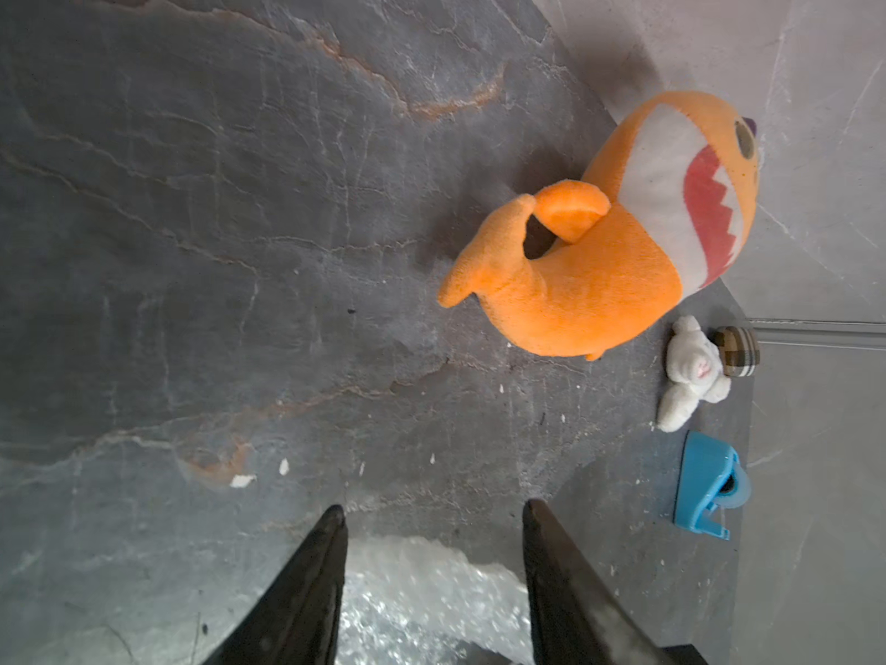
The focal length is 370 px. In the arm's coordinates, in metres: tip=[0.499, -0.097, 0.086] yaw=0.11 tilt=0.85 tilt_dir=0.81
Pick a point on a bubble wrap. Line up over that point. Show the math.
Bubble wrap: pixel (424, 588)
Spot straight below the gripper: (323, 466)
Gap right in the image ≈ 0.053 m
Gap up in the image ≈ -0.065 m
Image right, in the arm's axes = (cos(yaw), sin(yaw)) = (cos(0.11), sin(0.11)) = (0.994, 0.110)
Image up, in the arm's axes = (-sin(yaw), cos(yaw)) = (-0.110, 0.994)
Move = gap right * image right + gap up * image up = 0.053 * (0.994, 0.110) + (-0.065) * (-0.110, 0.994) = (0.060, -0.059) m
Goal = tip + move = (0.499, -0.097) + (0.060, -0.059) = (0.559, -0.156) m
Distance to move = sqrt(0.060^2 + (-0.059)^2) = 0.084 m
Lined up to begin with (within 0.02 m)? 0.084 >= 0.02, so no
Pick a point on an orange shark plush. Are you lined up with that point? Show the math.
Orange shark plush: pixel (607, 252)
Spot straight below the gripper: (323, 466)
Gap right in the image ≈ 0.123 m
Gap up in the image ≈ 0.087 m
Image right, in the arm's axes = (cos(yaw), sin(yaw)) = (cos(0.11), sin(0.11)) = (0.994, 0.110)
Image up, in the arm's axes = (-sin(yaw), cos(yaw)) = (-0.110, 0.994)
Move = gap right * image right + gap up * image up = 0.123 * (0.994, 0.110) + 0.087 * (-0.110, 0.994) = (0.113, 0.100) m
Goal = tip + move = (0.499, -0.097) + (0.113, 0.100) = (0.612, 0.003) m
Distance to move = sqrt(0.113^2 + 0.100^2) = 0.151 m
Lined up (within 0.02 m)? 0.151 >= 0.02, so no
